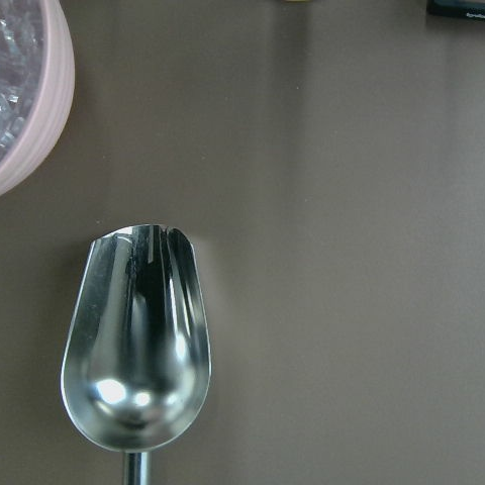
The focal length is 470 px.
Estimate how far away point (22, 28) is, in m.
0.281
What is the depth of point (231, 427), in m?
0.344
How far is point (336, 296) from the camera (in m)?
0.340
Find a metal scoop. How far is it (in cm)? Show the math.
Location: (136, 369)
Opposite edges: (119, 449), (167, 228)
Size in the image = sqrt((167 - 119)**2 + (449 - 228)**2) = 226 px
Actual size ~ 14.8 cm
Distance = focal length * actual size / size in the image = 470 * 14.8 / 226 = 30.8 cm
